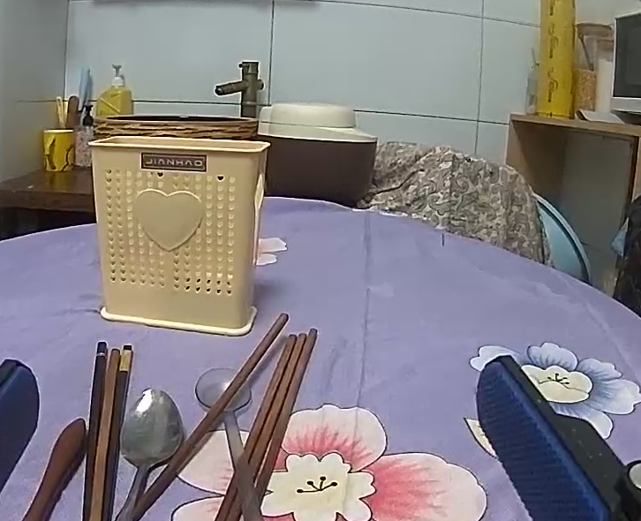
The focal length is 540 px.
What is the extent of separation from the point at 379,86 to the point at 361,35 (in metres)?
0.15

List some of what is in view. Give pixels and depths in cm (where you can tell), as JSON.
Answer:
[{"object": "cream perforated utensil holder", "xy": [179, 235], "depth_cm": 41.7}, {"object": "clear plastic spoon", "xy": [244, 463]}, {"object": "metal spoon", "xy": [144, 454], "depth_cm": 27.1}]

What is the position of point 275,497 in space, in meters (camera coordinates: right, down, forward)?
(-0.020, 0.123, 0.261)

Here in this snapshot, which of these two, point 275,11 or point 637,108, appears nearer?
point 637,108

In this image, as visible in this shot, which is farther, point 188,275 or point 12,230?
point 12,230

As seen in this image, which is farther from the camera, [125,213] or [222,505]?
[125,213]

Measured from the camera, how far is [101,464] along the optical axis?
253 mm

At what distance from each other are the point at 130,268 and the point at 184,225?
2.51 inches

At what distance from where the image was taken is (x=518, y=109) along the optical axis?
1.45m

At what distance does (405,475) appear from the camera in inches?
11.20

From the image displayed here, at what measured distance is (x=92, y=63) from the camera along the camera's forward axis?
1344 millimetres

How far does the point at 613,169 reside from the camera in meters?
1.21

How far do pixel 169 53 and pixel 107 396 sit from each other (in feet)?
4.10

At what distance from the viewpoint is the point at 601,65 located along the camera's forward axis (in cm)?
112.0

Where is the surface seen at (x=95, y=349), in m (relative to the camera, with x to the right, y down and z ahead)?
(-0.171, 0.071, 0.390)

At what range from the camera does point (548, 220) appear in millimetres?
1193

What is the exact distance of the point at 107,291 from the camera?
0.44 metres

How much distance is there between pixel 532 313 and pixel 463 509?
300 mm
